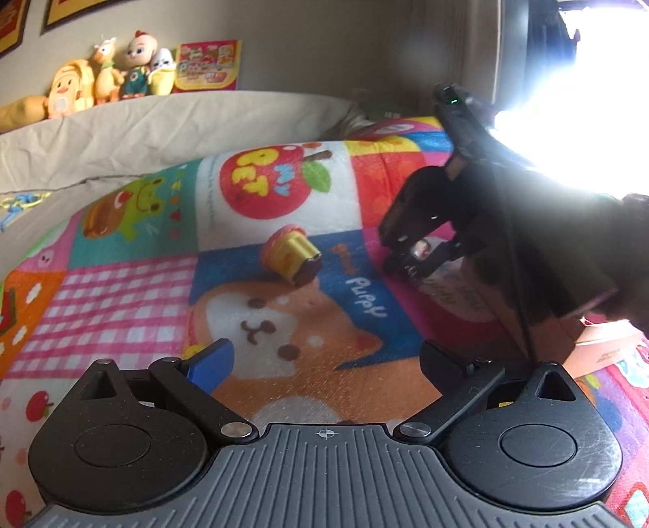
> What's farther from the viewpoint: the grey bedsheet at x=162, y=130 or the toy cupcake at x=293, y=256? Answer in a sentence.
Ranking the grey bedsheet at x=162, y=130 and the toy cupcake at x=293, y=256 by depth, the farther comes out as the grey bedsheet.
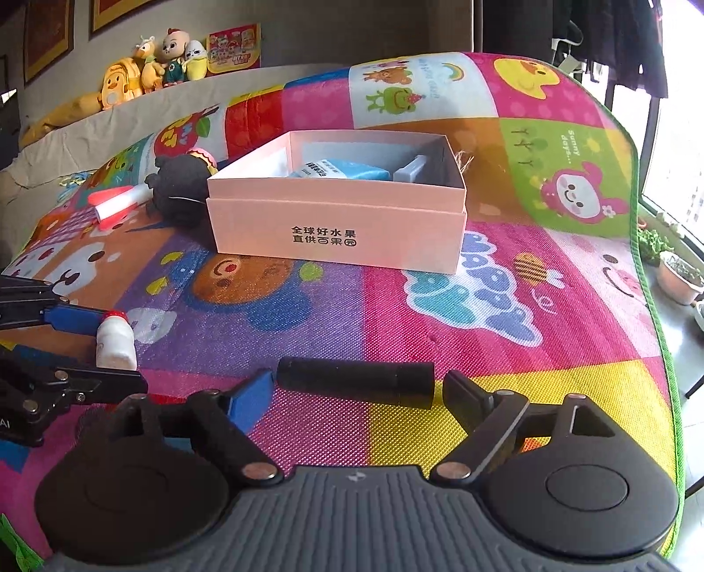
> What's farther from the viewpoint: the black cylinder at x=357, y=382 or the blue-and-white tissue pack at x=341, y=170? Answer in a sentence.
Ranking the black cylinder at x=357, y=382 and the blue-and-white tissue pack at x=341, y=170 by depth, the farther comes out as the blue-and-white tissue pack.
